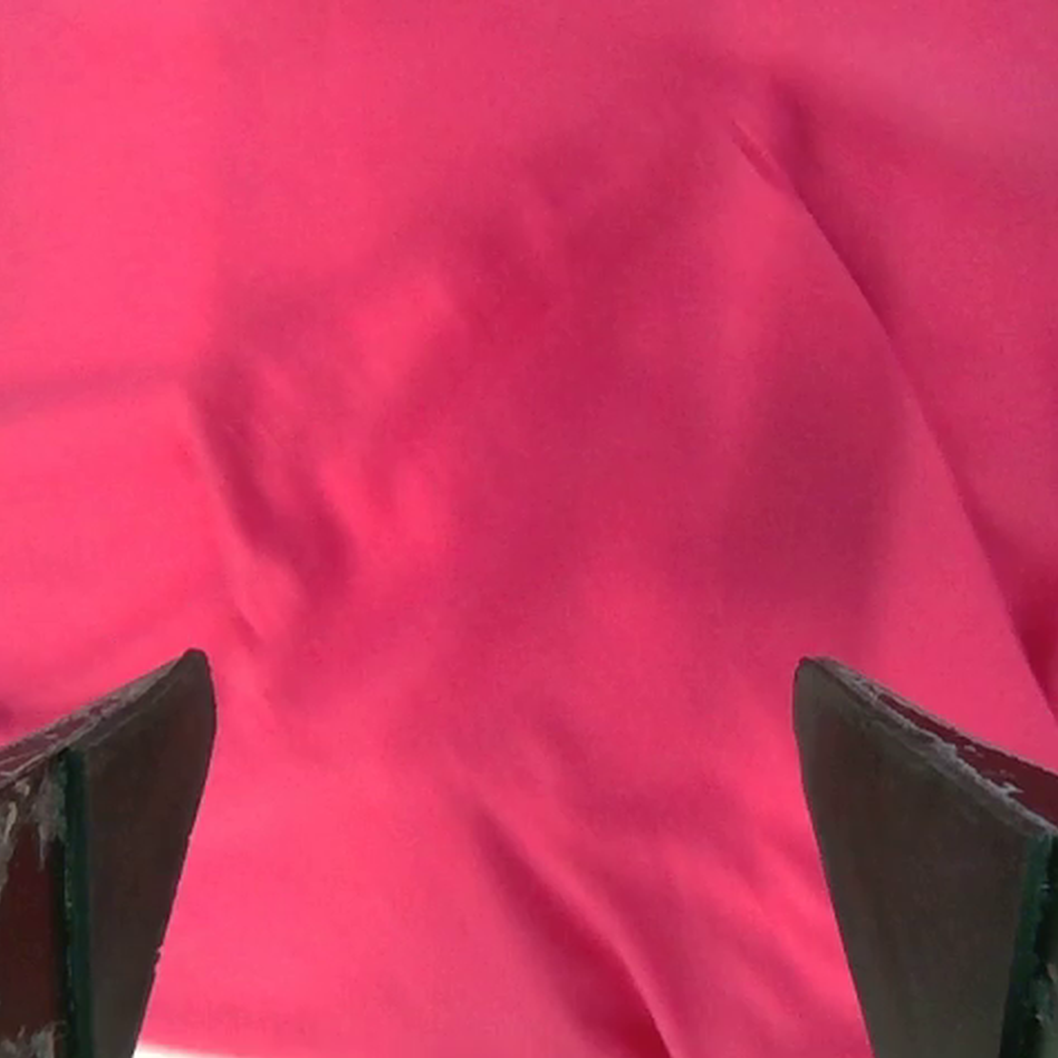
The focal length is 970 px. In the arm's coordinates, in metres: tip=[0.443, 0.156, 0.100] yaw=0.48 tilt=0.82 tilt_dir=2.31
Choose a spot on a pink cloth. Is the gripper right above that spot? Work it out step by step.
Pink cloth: at (516, 405)
Where the gripper would land: (597, 604)
Offset right in the image: about -0.018 m
Offset up in the image: about 0.045 m
Image right, in the arm's axes = (cos(yaw), sin(yaw)) = (cos(0.48), sin(0.48)) = (0.887, 0.462)
Image up, in the arm's axes = (-sin(yaw), cos(yaw)) = (-0.462, 0.887)
Move = offset right * image right + offset up * image up = -0.018 * (0.887, 0.462) + 0.045 * (-0.462, 0.887) = (-0.037, 0.032) m
Goal = tip + move = (0.443, 0.156) + (-0.037, 0.032) = (0.406, 0.188) m
Distance to move = sqrt((-0.037)^2 + 0.032^2) = 0.049 m
Lined up (within 0.02 m)? 0.049 >= 0.02, so no
